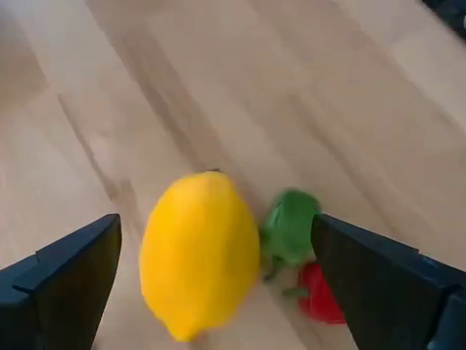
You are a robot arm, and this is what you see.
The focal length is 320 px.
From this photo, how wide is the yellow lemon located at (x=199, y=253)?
roughly 2.1 in
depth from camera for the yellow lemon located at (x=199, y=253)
roughly 4.6 in
